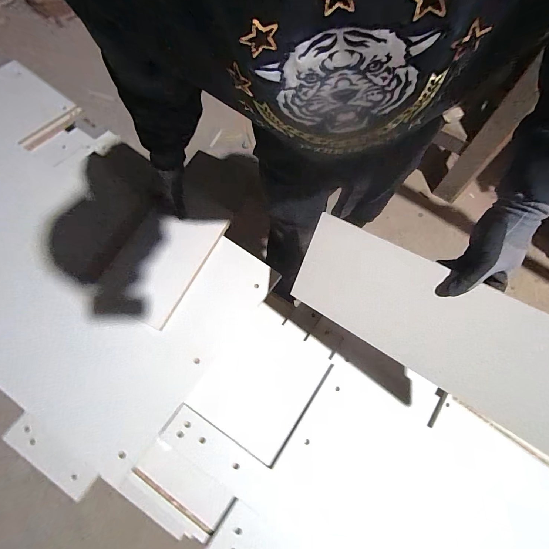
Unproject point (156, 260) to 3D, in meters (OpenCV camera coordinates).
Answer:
(-0.283, -0.030, 0.730)

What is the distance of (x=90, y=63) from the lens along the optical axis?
215.7 centimetres

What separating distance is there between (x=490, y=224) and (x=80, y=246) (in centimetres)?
84.5

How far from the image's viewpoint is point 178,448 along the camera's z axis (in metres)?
0.575

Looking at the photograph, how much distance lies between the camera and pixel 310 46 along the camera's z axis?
22.2 cm

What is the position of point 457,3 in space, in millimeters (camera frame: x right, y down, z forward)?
(117, -171, 186)

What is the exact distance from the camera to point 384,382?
66.9 centimetres

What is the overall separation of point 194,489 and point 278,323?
0.393 metres

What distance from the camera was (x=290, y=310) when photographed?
2.529 ft

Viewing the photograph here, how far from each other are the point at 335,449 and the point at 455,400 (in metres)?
0.313

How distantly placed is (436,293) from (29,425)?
954 millimetres

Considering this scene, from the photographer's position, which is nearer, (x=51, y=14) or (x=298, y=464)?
(x=298, y=464)

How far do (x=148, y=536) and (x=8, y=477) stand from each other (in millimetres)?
517

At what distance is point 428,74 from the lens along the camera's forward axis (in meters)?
0.234

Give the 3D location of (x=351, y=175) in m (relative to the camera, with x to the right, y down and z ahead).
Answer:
(0.154, -0.191, 0.568)

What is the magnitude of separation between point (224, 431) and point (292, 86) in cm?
61.2

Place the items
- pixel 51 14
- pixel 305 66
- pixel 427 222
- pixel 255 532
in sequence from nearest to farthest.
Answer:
pixel 305 66, pixel 255 532, pixel 427 222, pixel 51 14

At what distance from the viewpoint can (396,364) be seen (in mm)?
691

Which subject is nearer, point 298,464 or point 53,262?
point 298,464

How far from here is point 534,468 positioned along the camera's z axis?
58.0 cm

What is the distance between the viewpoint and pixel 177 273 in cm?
72.2

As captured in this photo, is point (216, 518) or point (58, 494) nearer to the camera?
point (216, 518)

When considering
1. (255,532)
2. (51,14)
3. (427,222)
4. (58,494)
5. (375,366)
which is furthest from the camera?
(51,14)
